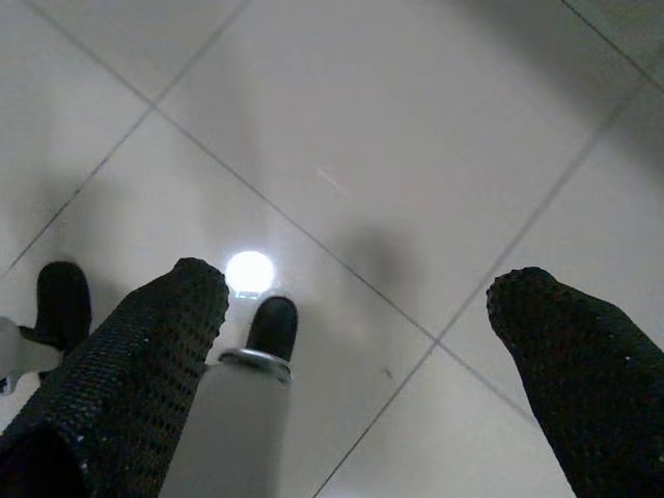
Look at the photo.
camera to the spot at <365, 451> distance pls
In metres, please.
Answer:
Depth: 0.610 m.
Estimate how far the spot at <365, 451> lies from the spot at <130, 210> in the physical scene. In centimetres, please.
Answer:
Looks like 48.9 cm.
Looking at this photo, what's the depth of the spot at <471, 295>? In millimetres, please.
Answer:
Depth: 625 mm.
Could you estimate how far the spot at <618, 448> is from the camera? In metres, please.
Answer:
About 0.062 m from the camera.
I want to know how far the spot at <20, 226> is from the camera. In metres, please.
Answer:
Somewhere near 0.601 m.
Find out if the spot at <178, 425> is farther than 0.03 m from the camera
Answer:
yes
